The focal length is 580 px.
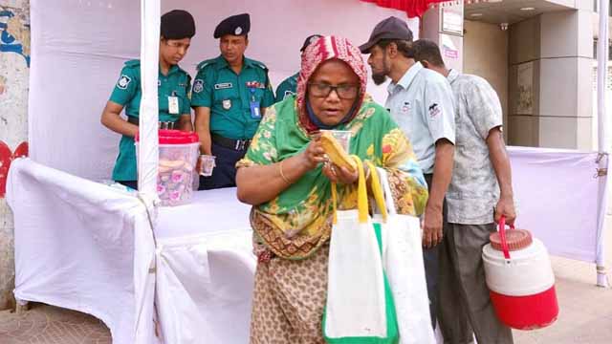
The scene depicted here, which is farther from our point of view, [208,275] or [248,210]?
[248,210]

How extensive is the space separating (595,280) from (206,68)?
335cm

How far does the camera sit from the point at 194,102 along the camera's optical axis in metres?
3.69

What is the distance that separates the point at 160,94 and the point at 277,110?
1.88 m

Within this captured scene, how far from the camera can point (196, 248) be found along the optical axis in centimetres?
224

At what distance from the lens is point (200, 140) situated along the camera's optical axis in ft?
11.6

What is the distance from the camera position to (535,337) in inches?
134

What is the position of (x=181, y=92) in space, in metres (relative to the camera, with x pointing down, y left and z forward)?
(-0.48, 0.76, 3.48)

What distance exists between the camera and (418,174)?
156cm

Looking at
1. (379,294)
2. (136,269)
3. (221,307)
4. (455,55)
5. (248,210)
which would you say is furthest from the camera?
(455,55)

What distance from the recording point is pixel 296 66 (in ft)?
16.1

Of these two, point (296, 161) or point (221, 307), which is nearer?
point (296, 161)

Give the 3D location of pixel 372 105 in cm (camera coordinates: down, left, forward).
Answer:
(-18, -18, 158)

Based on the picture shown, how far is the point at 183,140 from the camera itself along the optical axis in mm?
2799

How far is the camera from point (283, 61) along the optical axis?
482 cm

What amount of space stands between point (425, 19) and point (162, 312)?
5.21m

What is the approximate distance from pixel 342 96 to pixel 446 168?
1026mm

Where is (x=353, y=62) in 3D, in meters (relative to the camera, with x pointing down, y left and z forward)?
(-0.28, -0.12, 1.50)

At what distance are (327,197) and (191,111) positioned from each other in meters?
2.56

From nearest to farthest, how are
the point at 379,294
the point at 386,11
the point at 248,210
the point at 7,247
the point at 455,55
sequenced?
the point at 379,294 → the point at 248,210 → the point at 7,247 → the point at 386,11 → the point at 455,55

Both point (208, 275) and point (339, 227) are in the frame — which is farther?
point (208, 275)

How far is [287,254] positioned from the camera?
4.97 feet

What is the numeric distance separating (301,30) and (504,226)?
2.96 meters
